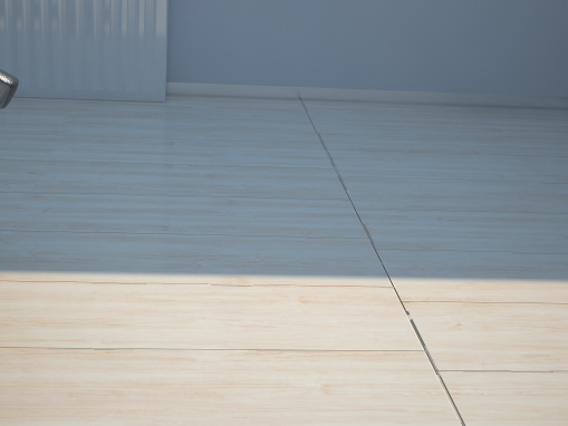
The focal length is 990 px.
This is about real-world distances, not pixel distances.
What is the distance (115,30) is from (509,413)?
201cm

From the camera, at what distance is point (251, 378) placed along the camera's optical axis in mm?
1422

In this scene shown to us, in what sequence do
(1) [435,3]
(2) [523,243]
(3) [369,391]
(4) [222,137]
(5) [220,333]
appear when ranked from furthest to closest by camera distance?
(1) [435,3] > (4) [222,137] > (2) [523,243] > (5) [220,333] > (3) [369,391]

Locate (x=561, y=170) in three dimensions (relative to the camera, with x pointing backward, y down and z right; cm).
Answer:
(-259, -11, 73)

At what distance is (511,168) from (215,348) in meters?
1.31

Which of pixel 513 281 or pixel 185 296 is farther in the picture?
pixel 513 281

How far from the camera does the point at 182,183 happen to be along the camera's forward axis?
90.2 inches

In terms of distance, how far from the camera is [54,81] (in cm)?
304

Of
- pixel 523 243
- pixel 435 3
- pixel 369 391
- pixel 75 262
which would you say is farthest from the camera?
pixel 435 3

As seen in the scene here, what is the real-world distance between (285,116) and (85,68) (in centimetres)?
63

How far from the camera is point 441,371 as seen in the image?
147 cm

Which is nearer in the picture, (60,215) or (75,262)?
(75,262)

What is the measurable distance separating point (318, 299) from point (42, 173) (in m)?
0.90

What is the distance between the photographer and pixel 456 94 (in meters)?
3.29

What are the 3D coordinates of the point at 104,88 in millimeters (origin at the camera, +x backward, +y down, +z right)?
(-3055, -386, -557)

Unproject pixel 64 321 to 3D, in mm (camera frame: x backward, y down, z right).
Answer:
(-1564, 169, -344)

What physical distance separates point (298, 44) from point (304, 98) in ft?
0.60

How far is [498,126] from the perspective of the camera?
119 inches

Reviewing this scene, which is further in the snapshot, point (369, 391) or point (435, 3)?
point (435, 3)

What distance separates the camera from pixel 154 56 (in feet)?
9.97

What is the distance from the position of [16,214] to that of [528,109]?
1898 mm

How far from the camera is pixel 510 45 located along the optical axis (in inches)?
128

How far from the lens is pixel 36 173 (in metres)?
2.30
